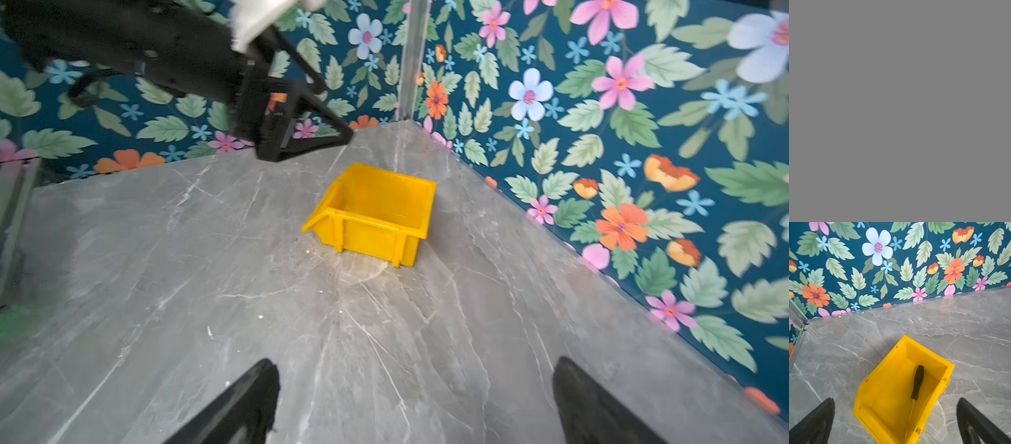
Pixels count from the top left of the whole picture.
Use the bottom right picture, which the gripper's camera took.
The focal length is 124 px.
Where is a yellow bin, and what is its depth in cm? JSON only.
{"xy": [879, 391], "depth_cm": 29.3}
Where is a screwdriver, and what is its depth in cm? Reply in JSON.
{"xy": [918, 381], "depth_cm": 29.2}
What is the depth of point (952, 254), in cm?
39.3
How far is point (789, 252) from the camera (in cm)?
33.3
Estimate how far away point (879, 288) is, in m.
0.44
